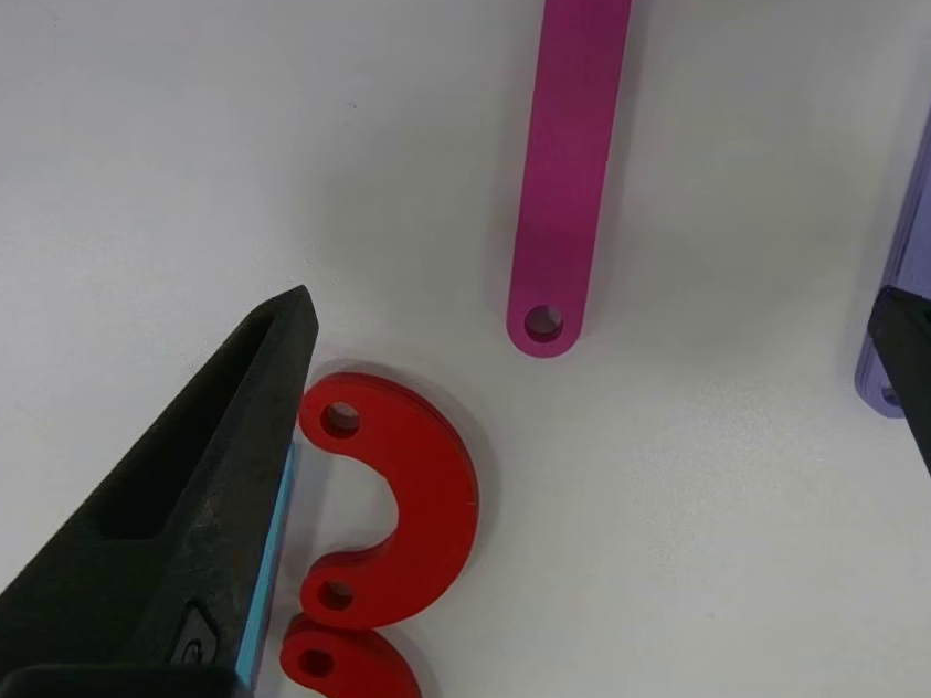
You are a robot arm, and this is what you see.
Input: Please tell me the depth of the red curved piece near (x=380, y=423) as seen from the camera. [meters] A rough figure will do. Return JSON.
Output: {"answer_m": 0.17}
